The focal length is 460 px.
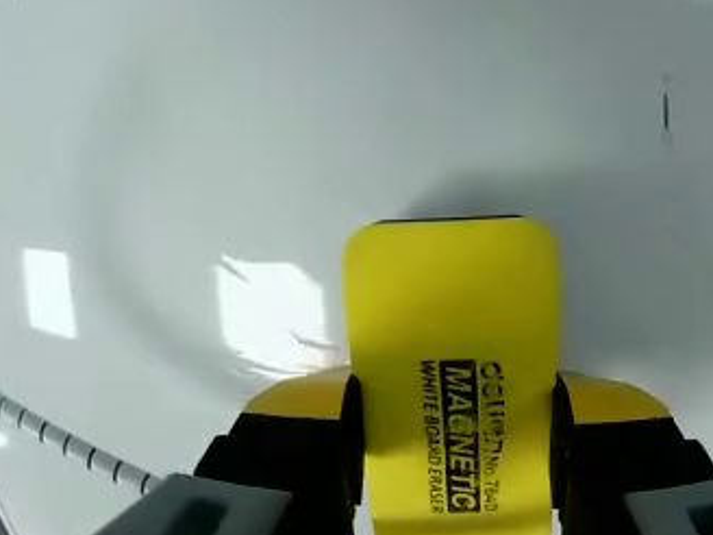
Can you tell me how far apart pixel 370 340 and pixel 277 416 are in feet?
0.09

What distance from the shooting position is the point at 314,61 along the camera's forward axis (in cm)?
14.0

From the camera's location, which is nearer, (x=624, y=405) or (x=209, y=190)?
(x=624, y=405)

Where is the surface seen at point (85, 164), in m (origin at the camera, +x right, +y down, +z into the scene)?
(-0.120, -0.037, 0.171)

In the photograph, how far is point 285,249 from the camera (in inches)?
5.90

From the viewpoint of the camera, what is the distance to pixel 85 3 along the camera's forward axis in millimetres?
166

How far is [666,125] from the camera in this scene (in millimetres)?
113

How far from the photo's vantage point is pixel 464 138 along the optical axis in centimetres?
13.1

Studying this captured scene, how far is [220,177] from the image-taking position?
6.03 inches

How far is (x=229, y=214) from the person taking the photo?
0.15 metres

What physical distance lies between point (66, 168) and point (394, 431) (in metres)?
0.18

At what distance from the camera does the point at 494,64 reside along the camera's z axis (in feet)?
0.41

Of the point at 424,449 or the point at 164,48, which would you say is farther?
the point at 164,48

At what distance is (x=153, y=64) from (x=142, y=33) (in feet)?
0.06

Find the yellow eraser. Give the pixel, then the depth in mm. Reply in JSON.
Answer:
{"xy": [453, 320], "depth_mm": 95}

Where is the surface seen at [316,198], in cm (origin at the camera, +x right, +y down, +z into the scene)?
(-1.3, -2.1, 14.5)

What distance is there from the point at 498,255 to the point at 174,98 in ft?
0.43

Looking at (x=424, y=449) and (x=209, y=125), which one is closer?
(x=424, y=449)
